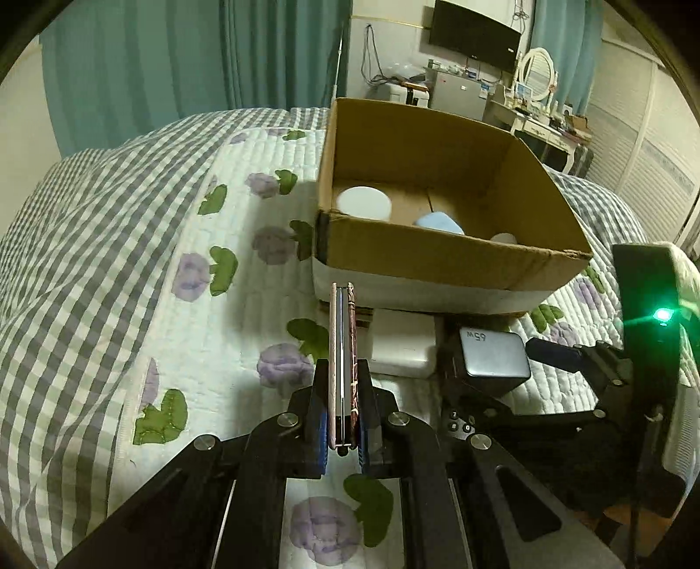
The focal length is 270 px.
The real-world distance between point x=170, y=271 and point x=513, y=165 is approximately three hundred seventy-six millimetres.
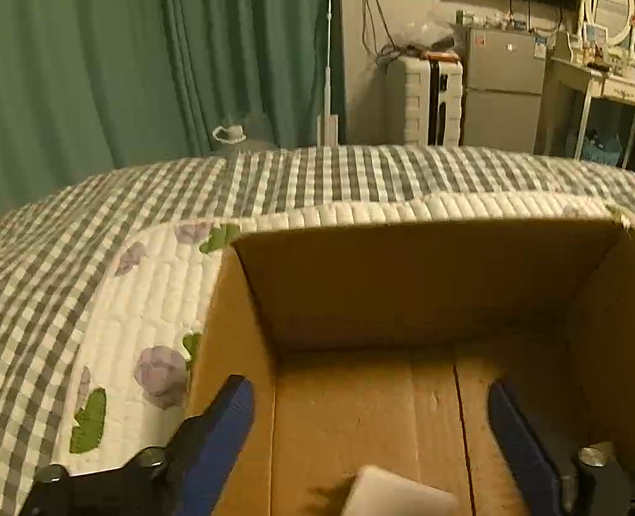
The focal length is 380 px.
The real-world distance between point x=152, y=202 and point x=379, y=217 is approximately two hundred forty-two millimetres.
